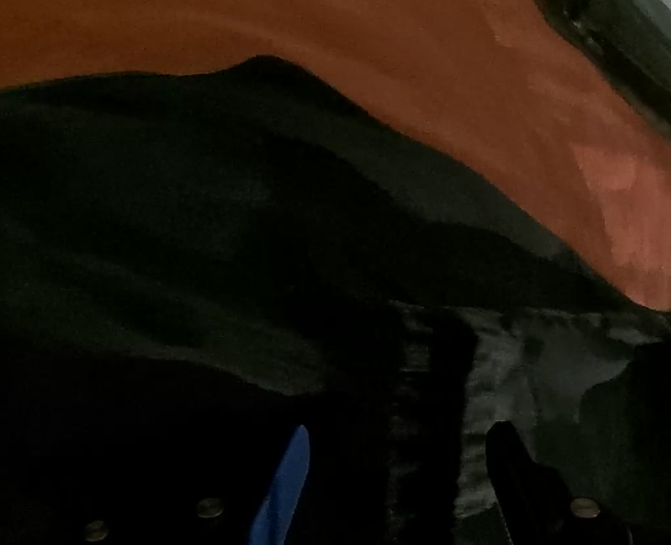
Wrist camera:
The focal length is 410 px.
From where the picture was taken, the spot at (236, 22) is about 215 mm away.
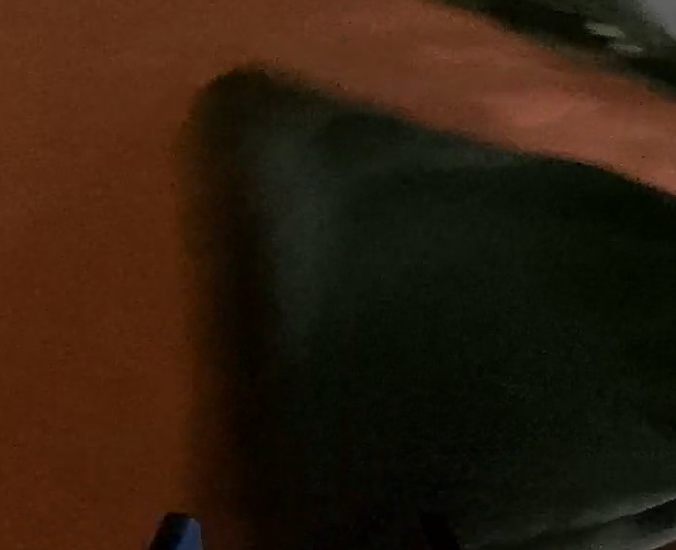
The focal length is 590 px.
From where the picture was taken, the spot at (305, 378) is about 214 mm away.
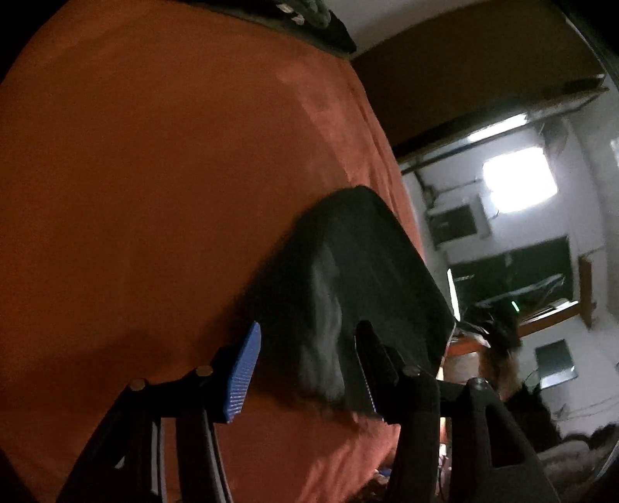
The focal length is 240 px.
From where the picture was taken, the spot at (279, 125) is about 260 mm away.
